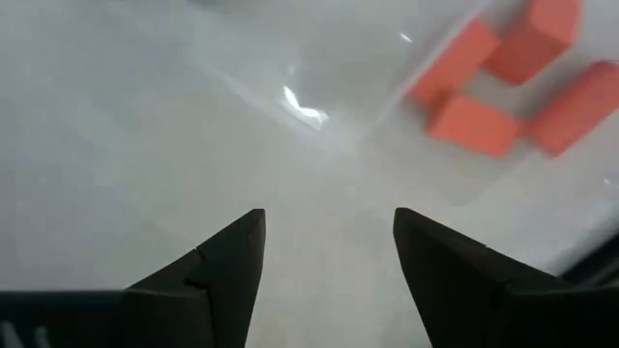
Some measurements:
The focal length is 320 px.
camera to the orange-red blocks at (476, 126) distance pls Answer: The image puts the orange-red blocks at (476, 126) at a depth of 207 mm.
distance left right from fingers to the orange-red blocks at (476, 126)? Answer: The off-center distance of the orange-red blocks at (476, 126) from the gripper centerline is 101 mm to the right.
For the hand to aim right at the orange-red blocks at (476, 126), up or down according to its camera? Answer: As shown by the wrist cam, the gripper reaches the orange-red blocks at (476, 126) in aim by moving up.
